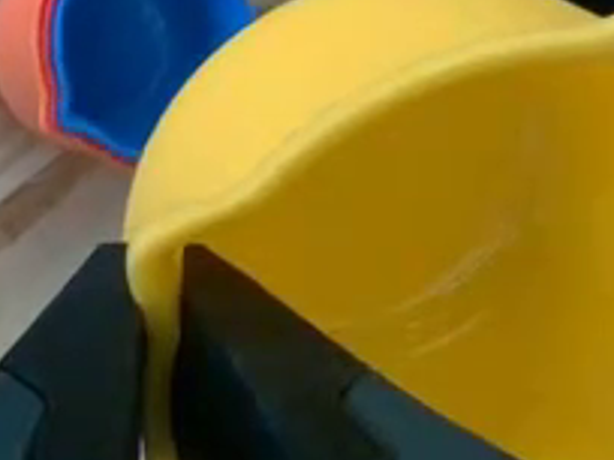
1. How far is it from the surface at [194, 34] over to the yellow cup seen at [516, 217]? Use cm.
Roughly 21.2 cm in a straight line.
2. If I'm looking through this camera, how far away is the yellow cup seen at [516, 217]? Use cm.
About 14.8 cm.
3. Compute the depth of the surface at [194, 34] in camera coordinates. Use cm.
Its depth is about 33.8 cm.
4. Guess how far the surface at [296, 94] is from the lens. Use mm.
105 mm.
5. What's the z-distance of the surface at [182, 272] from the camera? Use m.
The surface at [182, 272] sits about 0.098 m away.
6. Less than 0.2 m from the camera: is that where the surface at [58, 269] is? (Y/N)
N.
